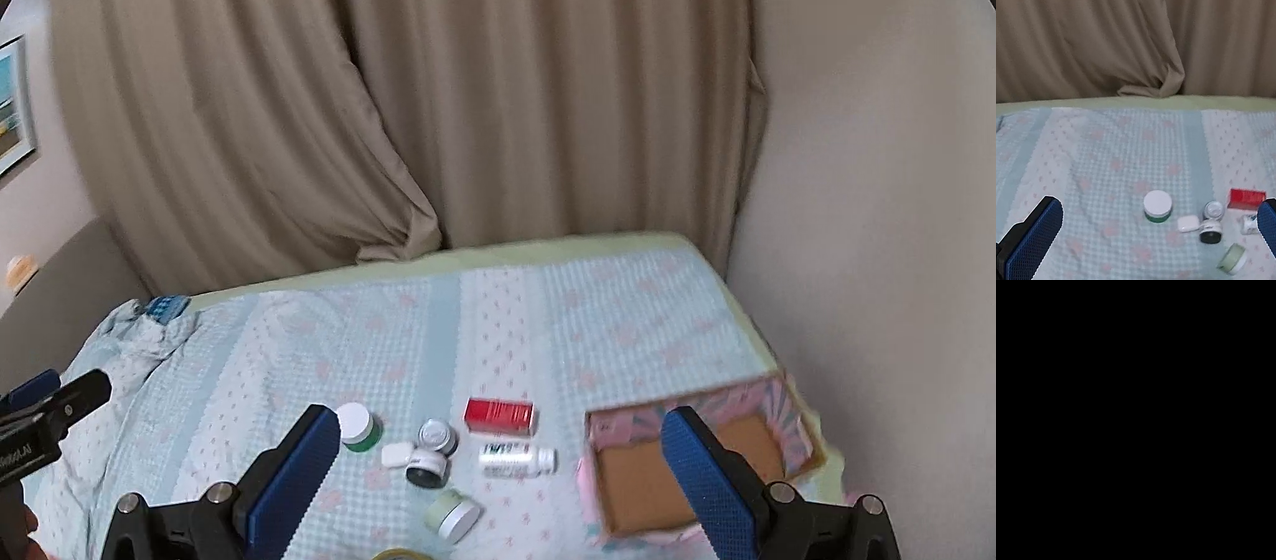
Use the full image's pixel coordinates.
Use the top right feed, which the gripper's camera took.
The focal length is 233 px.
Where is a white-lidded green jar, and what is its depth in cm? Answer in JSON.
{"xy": [1158, 206], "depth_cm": 54.5}
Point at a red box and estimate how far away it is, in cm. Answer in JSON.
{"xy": [1248, 198], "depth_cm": 57.6}
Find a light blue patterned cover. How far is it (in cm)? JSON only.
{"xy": [1101, 167], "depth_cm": 65.7}
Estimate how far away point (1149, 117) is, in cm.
81.6
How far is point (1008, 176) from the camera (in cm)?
59.6
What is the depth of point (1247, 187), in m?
0.621
